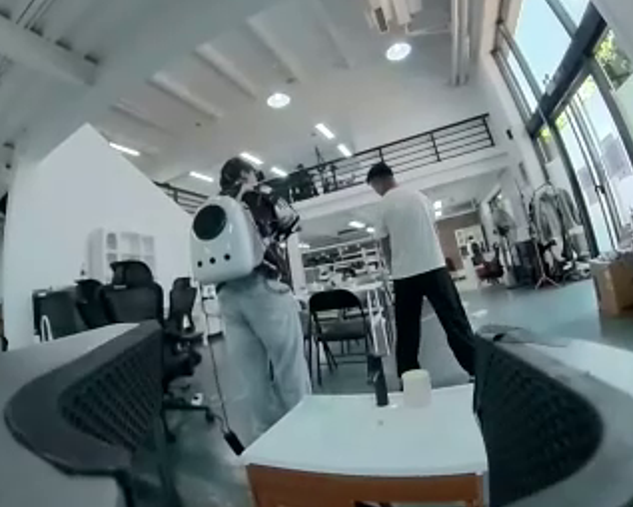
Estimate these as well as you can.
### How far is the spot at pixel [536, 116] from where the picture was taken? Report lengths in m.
3.908

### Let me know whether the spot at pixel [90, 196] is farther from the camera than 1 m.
yes

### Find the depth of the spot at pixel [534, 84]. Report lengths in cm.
359.2

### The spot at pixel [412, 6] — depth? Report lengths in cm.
395.7

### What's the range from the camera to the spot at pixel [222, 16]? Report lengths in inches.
47.4

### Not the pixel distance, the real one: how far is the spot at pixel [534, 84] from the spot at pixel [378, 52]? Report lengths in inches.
131.5

